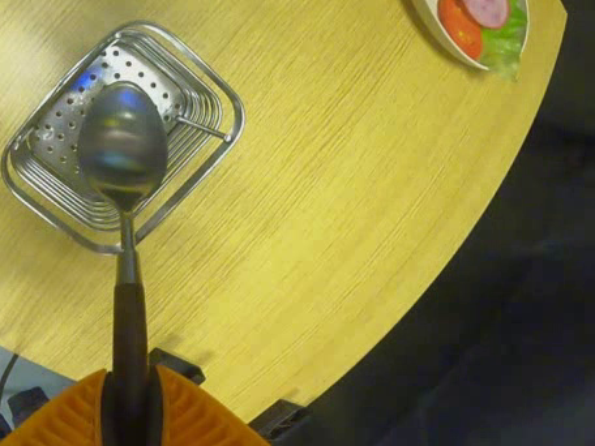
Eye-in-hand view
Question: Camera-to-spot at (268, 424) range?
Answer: 43.1 cm

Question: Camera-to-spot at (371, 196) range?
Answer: 38.8 cm

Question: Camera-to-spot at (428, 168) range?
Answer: 41.2 cm

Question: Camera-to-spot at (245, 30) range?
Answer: 27.4 cm

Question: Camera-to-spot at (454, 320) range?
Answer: 58.7 cm

